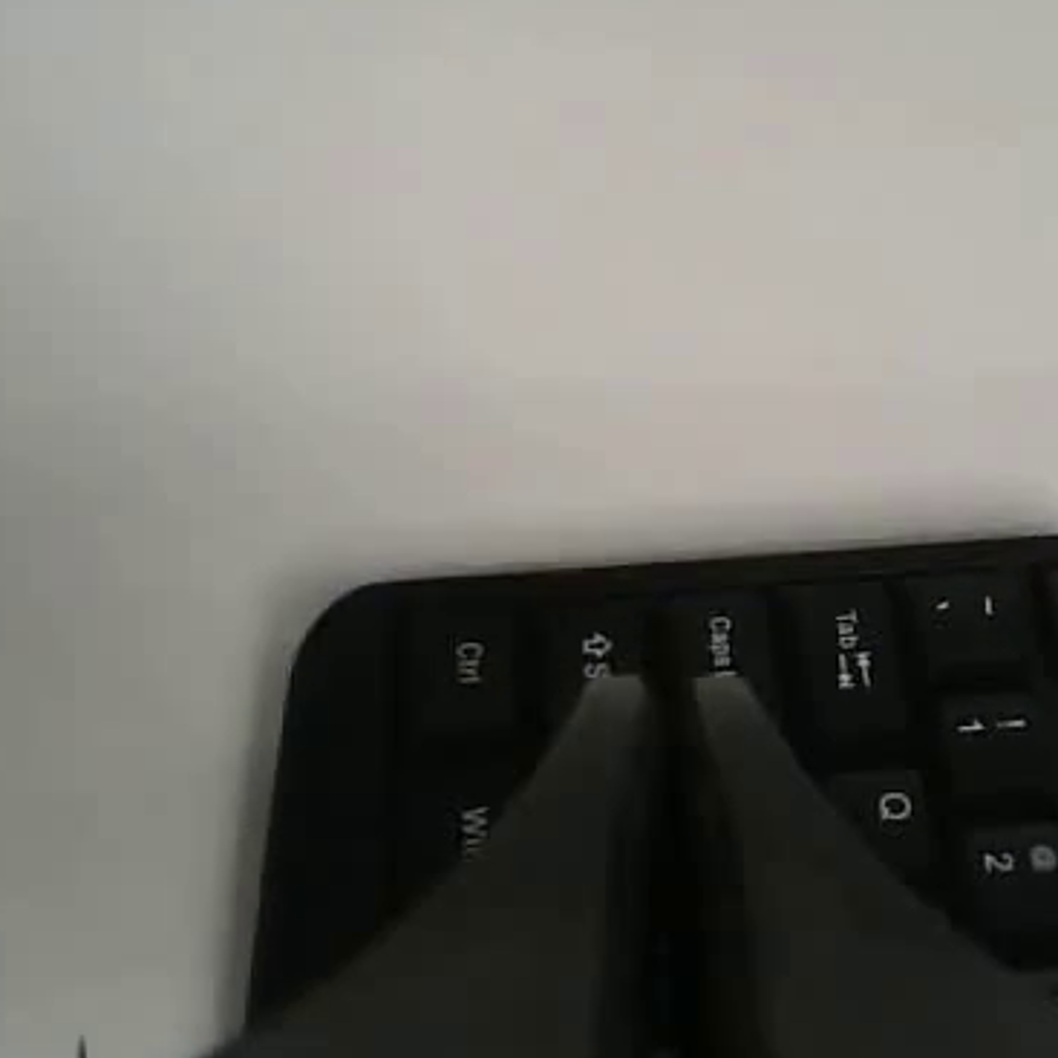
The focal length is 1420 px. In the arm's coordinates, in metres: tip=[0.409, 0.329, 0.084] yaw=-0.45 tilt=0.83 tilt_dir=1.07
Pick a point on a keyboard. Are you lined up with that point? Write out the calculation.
Keyboard: at (1007, 704)
Where the gripper would land if it went straight down: (603, 992)
Error right in the picture ~ 0.057 m
Error up in the picture ~ 0.039 m
Picture right, in the arm's axes = (cos(yaw), sin(yaw)) = (cos(-0.45), sin(-0.45)) = (0.900, -0.435)
Picture up, in the arm's axes = (-sin(yaw), cos(yaw)) = (0.435, 0.900)
Move = error right * picture right + error up * picture up = 0.057 * (0.900, -0.435) + 0.039 * (0.435, 0.900) = (0.068, 0.010) m
New position = tip + move = (0.409, 0.329) + (0.068, 0.010) = (0.477, 0.339) m
Distance to move = sqrt(0.068**2 + 0.010**2) = 0.069 m
Lined up (within 0.02 m)? 0.069 >= 0.02, so no
